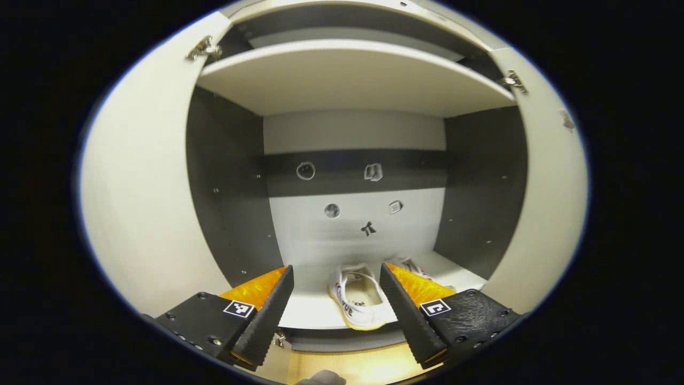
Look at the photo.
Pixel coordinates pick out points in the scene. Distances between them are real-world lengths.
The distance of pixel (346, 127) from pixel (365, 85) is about 16 centimetres.
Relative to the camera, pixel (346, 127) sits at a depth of 37 centimetres.
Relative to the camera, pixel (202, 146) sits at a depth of 15 centimetres.
